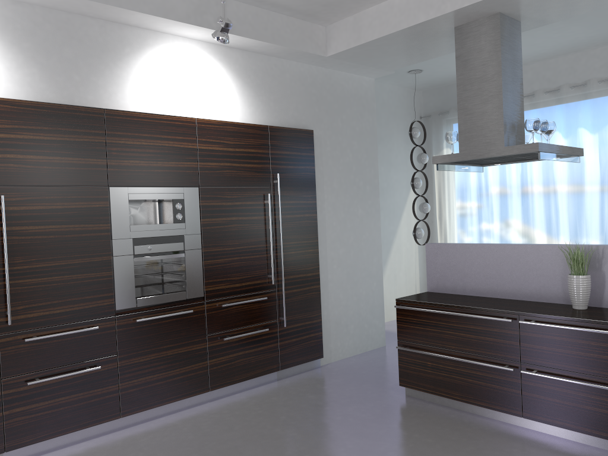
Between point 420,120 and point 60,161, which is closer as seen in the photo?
point 60,161

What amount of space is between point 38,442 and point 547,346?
3.60 metres

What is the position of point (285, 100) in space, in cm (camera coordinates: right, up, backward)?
(-18, 130, -534)

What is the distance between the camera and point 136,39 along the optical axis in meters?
4.28

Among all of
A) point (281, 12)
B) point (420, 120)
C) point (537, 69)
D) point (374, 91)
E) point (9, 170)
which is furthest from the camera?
point (420, 120)

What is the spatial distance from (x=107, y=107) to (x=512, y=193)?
5.48 metres

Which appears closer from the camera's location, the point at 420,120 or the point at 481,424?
the point at 481,424

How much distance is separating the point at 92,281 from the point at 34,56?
1.68 metres

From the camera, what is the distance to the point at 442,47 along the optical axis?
5171mm

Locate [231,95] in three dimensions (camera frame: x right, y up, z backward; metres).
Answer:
(-0.68, 1.23, -4.89)

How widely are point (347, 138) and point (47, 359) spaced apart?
12.3ft

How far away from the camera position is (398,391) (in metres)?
4.71

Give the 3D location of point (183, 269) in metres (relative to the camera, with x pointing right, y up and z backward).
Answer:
(-1.02, -0.35, -4.47)

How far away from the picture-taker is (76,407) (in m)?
3.87

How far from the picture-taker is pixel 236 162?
4.85 m

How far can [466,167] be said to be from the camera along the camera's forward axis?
519 cm

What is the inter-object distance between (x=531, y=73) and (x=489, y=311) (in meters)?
4.49

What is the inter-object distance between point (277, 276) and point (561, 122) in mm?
4293

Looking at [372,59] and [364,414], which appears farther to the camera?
[372,59]

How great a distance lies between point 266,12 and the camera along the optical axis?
480cm

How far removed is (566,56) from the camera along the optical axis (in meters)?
6.74

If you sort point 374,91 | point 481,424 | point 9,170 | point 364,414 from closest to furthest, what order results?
point 9,170 → point 481,424 → point 364,414 → point 374,91

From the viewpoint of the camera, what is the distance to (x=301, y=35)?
5.09 m
